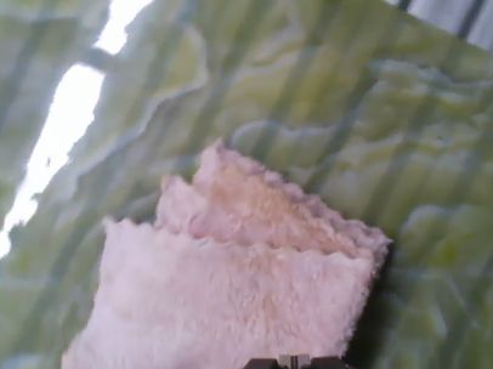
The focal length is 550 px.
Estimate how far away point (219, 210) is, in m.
0.325
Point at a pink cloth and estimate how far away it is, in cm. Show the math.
Location: (234, 283)
Edges: (104, 246), (347, 346)
Span in pixels = √((347 - 104)² + (346 - 246)²) = 263 px
Real span ≈ 16.4 cm
Depth = focal length × real span / span in pixels = 550 × 16.4 / 263 = 34.3 cm
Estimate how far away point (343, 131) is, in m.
0.339
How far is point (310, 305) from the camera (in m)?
0.314
